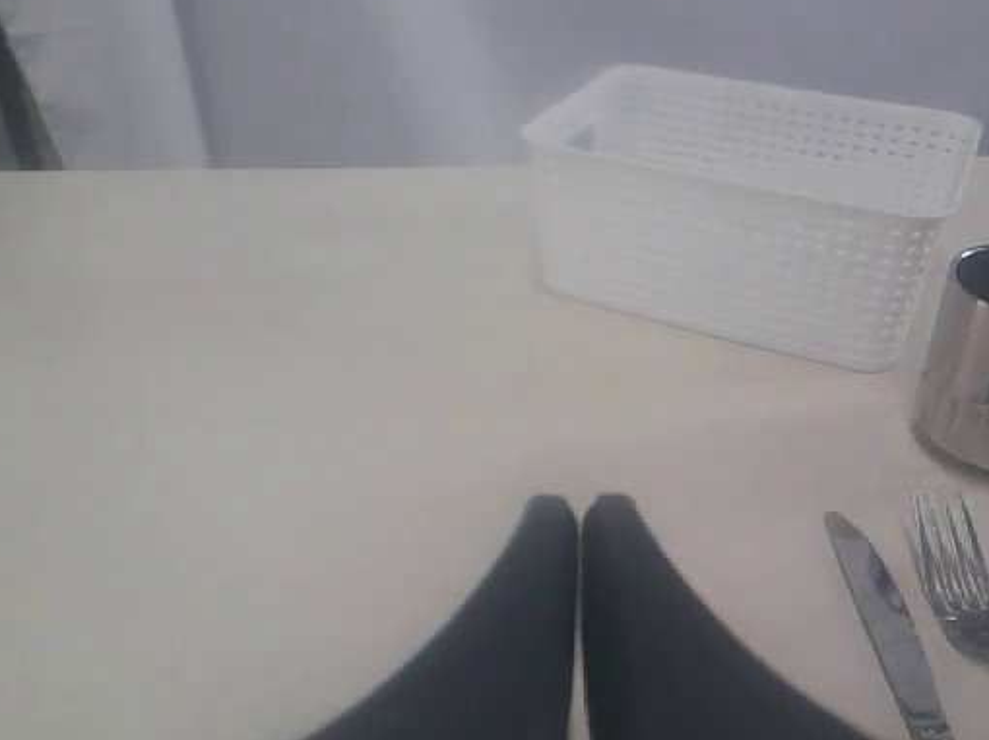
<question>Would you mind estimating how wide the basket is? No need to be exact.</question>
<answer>20 cm.</answer>
